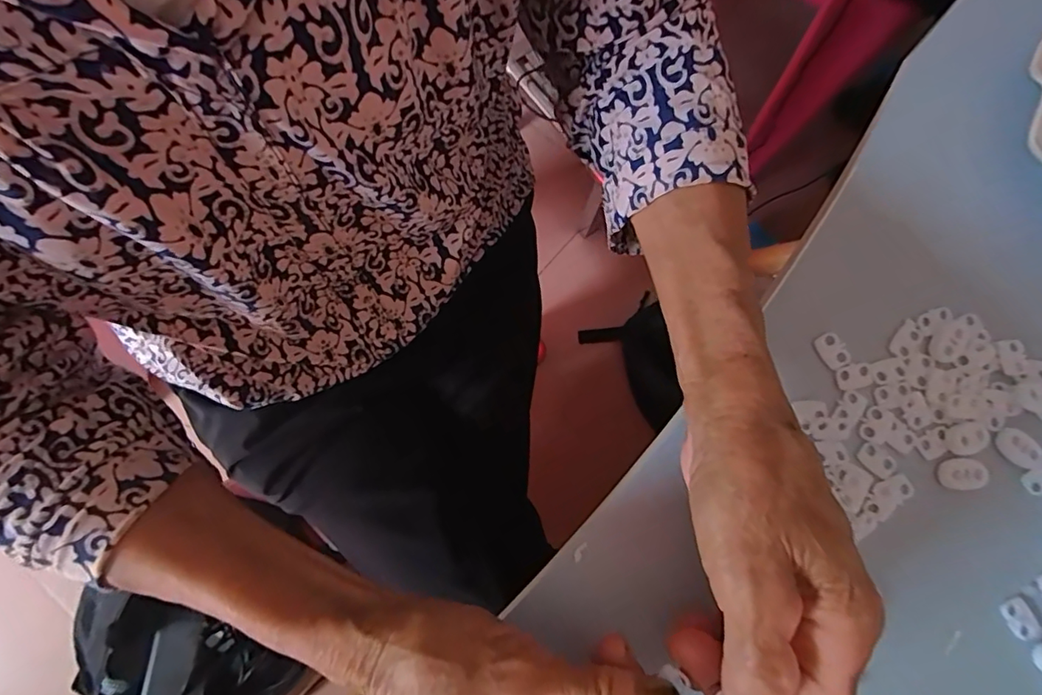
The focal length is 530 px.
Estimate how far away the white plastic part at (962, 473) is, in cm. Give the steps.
Edges: (936, 473), (989, 473)
True size ≈ 2.6 cm
Size in the image = 989 − 936 = 53 px
Distance = focal length × true size / size in the image = 530 × 2.6 / 53 = 26.0 cm
